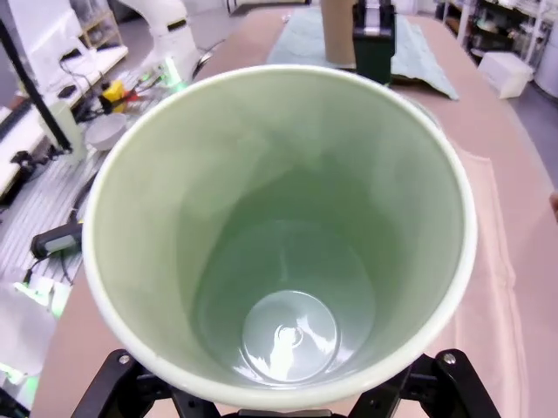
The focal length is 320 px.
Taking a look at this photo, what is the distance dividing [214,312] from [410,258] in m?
0.093

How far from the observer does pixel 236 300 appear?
0.530 feet

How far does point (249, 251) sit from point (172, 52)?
81.8 cm

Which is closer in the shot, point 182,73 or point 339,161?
point 339,161

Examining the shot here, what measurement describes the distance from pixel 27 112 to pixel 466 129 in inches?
49.46

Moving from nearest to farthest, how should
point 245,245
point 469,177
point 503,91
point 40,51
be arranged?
point 245,245 → point 469,177 → point 40,51 → point 503,91

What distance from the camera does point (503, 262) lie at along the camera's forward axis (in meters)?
0.278

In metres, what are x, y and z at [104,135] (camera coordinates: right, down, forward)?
(-0.435, -0.198, 0.667)

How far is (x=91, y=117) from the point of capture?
2.461 feet

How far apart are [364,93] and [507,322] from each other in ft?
0.912

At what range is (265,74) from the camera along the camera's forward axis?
99mm

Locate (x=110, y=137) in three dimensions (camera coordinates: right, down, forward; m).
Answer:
(-0.413, -0.190, 0.662)

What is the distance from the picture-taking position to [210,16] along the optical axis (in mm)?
3418

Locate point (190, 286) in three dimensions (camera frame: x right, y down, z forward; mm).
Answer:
(-39, 29, 126)

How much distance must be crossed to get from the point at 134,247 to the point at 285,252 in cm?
8.5

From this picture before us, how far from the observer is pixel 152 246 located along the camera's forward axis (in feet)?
0.335

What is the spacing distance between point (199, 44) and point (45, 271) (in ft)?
9.878

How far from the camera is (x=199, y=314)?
0.130 metres

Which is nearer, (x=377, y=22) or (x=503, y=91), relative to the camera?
(x=377, y=22)

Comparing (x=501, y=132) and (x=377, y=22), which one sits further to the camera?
(x=501, y=132)

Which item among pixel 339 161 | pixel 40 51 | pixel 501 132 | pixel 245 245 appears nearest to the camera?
pixel 339 161

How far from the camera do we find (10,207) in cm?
62.2

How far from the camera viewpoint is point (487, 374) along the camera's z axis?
212 mm
